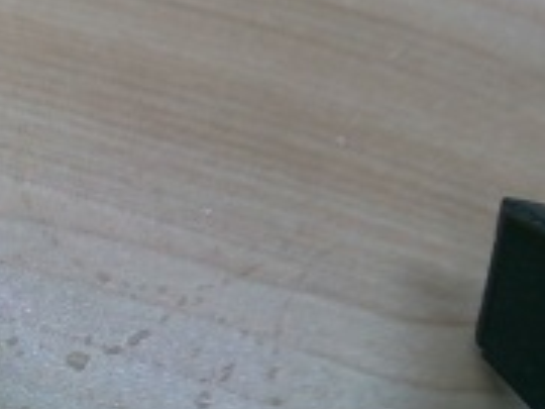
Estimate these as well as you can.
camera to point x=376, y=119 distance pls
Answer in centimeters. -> The depth is 12.8 centimeters.
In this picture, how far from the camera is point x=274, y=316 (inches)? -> I'd say 4.3 inches.
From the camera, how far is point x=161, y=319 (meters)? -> That's 0.105 meters.
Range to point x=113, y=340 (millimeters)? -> About 102 millimeters from the camera.
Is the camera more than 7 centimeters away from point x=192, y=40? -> yes
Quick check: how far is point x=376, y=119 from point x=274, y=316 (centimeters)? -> Around 4.3 centimeters.
